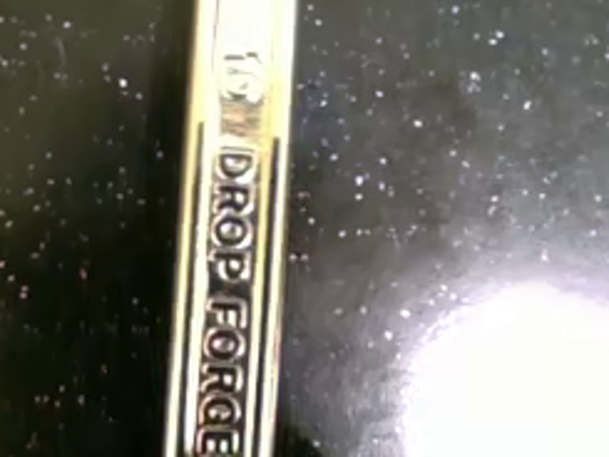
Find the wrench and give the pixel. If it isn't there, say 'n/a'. [242, 160]
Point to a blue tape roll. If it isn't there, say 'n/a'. n/a
